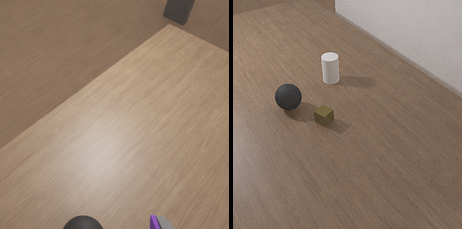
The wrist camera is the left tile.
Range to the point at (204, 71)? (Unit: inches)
Roughly 33 inches.
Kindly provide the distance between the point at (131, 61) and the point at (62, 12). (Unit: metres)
About 2.03 metres apart.
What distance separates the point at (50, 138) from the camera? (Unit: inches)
I'd say 24 inches.
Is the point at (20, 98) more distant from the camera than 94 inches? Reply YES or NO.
NO
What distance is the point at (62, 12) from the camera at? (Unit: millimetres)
The camera is 2627 millimetres from the point at (62, 12).
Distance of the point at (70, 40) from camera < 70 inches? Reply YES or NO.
NO
